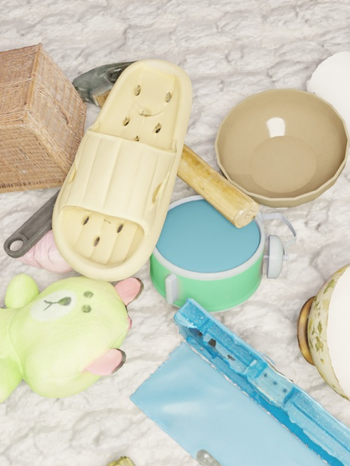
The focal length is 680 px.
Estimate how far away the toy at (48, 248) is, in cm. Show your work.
Endpoints: (41, 237), (72, 271)
Real size ≈ 4.9 cm
Apparent size = √((72 − 41)² + (271 − 237)²) = 46 px
Depth = focal length × real size ÷ apparent size = 680 × 4.9 ÷ 46 = 72.4 cm
